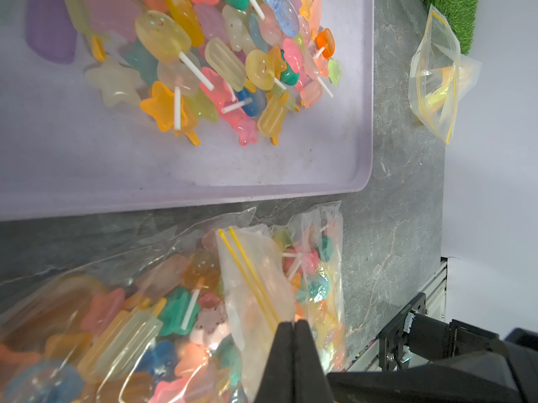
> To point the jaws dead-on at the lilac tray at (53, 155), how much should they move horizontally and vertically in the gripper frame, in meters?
left by 0.098 and up by 0.061
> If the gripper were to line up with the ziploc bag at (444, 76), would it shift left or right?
right
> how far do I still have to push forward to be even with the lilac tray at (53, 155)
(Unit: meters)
0.033
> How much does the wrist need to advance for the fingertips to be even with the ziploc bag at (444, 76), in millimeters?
330
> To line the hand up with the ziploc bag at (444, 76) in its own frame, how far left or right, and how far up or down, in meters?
right by 0.237 and up by 0.090
